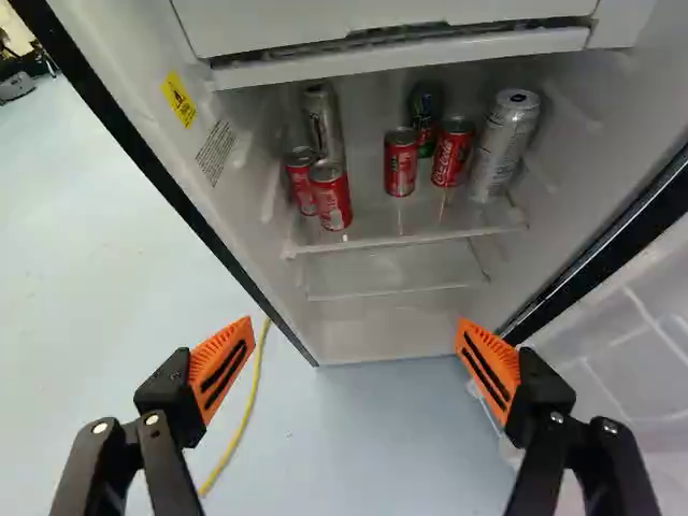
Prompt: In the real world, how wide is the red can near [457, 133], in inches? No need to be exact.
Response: approx. 2 inches

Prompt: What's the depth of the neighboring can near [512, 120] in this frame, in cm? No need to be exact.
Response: approx. 33 centimeters

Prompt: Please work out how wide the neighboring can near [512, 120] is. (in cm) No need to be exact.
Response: approx. 6 centimeters

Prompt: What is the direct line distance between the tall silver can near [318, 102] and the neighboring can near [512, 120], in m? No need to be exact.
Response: approx. 0.28 meters

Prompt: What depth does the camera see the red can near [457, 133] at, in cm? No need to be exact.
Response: approx. 40 centimeters

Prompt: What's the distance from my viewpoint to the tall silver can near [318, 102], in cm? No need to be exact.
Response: approx. 40 centimeters

